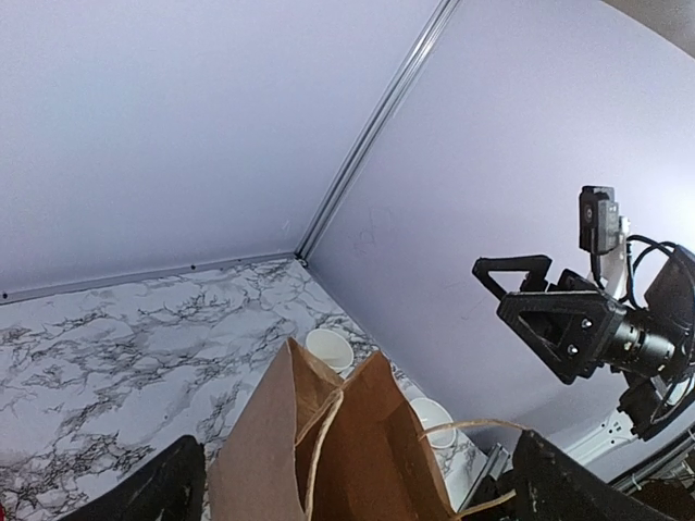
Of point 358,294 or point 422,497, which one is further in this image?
point 358,294

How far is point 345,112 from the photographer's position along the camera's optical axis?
788mm

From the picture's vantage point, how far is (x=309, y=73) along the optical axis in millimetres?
642

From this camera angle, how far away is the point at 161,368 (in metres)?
0.523

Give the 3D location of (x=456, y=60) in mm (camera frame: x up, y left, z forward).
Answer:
(459, -246, 732)

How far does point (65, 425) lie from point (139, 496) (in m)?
0.482

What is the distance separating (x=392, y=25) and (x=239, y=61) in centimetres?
36.0

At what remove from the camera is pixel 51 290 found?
0.503 m

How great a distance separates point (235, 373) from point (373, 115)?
656 millimetres

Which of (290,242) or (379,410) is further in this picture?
(290,242)

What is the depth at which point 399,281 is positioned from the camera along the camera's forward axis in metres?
0.881

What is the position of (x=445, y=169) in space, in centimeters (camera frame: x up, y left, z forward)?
(20.4, -21.7, 78.3)

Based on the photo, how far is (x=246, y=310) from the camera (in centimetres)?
73.4

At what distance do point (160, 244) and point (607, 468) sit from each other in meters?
1.081

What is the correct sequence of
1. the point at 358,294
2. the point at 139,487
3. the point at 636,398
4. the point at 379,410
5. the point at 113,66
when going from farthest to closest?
the point at 358,294, the point at 636,398, the point at 113,66, the point at 379,410, the point at 139,487

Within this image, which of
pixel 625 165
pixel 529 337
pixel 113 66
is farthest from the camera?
pixel 625 165

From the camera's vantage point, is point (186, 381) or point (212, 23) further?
point (186, 381)

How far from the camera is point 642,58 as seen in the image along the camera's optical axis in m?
0.490

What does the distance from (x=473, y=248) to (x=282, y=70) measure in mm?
531

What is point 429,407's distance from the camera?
0.687 m

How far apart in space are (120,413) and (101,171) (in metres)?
0.368

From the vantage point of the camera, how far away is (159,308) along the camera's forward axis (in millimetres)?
616

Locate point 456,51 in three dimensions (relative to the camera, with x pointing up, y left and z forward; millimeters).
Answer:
(481, -248, 728)
